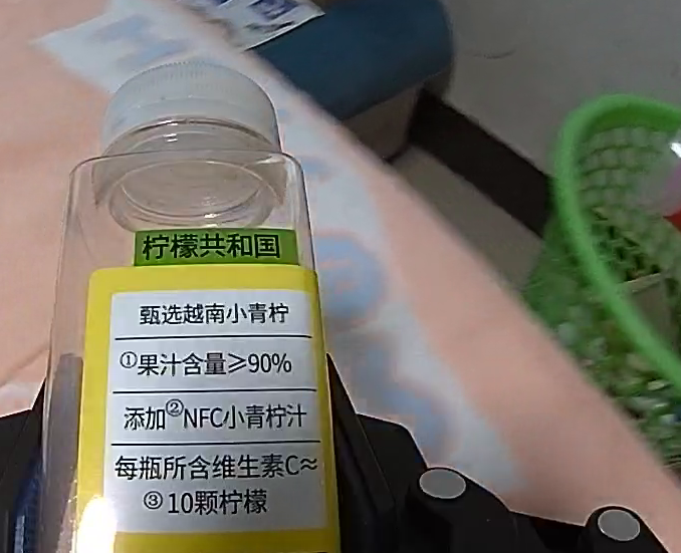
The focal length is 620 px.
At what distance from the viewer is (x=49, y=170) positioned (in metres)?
0.288

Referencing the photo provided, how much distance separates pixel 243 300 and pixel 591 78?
1.045 meters

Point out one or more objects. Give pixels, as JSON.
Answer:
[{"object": "clear empty bottle", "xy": [210, 335]}]

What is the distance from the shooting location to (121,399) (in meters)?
0.079

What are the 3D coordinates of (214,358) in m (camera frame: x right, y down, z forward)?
(-0.017, 0.011, 0.084)

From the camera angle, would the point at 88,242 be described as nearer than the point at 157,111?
Yes

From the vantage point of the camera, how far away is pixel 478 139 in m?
1.214

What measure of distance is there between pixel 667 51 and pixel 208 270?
994mm

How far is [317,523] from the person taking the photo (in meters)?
0.078

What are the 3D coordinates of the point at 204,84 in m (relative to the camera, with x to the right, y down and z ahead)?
(-0.027, -0.040, 0.121)

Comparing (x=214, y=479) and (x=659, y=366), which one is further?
(x=659, y=366)

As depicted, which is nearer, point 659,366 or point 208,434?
point 208,434

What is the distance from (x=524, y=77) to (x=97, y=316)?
111.2 centimetres

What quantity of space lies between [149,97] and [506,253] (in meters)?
1.153

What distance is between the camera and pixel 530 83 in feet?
3.491

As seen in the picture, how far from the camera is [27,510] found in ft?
0.239

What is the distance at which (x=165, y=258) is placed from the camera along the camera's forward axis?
0.090 m

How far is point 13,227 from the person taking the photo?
26.4 centimetres
